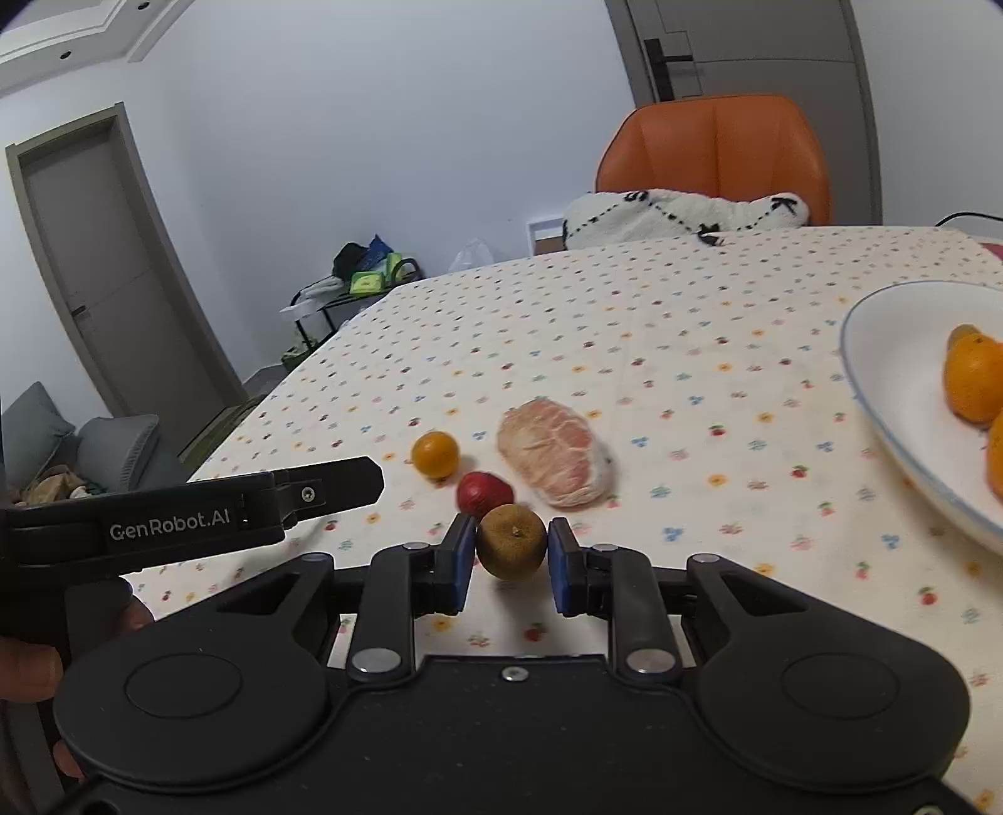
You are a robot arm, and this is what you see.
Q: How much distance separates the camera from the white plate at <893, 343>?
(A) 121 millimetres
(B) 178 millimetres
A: B
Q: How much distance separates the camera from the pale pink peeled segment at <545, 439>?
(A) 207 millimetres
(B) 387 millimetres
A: A
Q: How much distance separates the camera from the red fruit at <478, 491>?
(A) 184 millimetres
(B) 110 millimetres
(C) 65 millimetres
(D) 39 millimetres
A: A
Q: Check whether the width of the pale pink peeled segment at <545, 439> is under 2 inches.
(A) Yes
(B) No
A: A
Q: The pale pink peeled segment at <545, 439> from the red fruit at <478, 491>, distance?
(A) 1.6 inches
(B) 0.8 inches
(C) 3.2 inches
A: A
